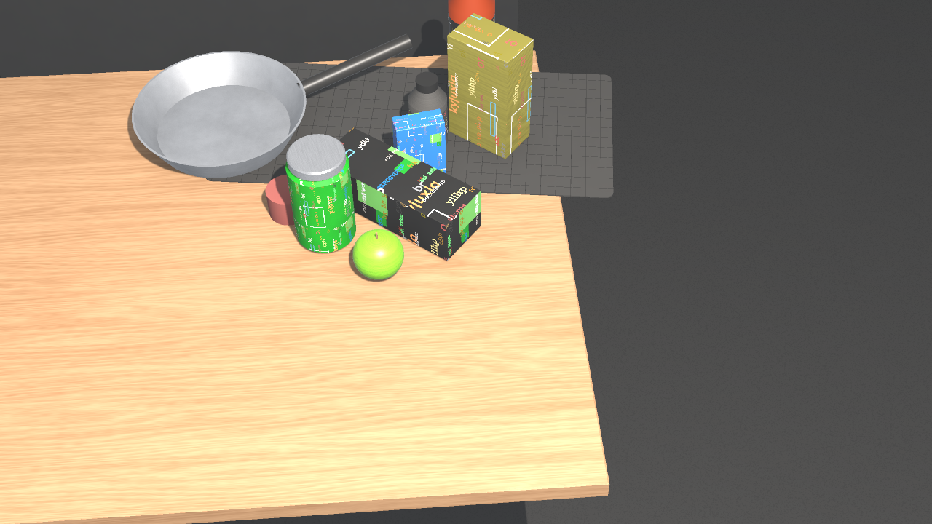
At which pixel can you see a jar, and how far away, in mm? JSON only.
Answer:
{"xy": [320, 193], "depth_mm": 1512}

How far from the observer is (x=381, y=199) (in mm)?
1587

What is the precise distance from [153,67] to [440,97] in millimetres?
802

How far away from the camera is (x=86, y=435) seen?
1.417 meters

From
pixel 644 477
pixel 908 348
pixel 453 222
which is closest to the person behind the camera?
pixel 453 222

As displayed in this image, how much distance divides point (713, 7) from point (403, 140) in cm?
185.3

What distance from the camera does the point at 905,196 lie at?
279.1cm

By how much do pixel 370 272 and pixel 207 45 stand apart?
0.865 meters

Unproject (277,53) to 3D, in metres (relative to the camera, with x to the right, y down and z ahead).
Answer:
(-0.341, -0.377, 2.247)

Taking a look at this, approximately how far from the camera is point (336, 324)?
152.3 centimetres

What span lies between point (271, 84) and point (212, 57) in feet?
0.305

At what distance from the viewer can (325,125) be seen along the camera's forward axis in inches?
69.23

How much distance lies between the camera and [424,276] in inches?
61.90

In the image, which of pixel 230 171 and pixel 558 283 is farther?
pixel 230 171

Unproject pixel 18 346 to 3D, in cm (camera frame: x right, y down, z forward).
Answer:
(-54.1, 10.3, 150.3)

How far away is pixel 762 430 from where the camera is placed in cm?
237.9

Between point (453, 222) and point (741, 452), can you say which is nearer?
point (453, 222)

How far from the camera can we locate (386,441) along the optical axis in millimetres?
1409
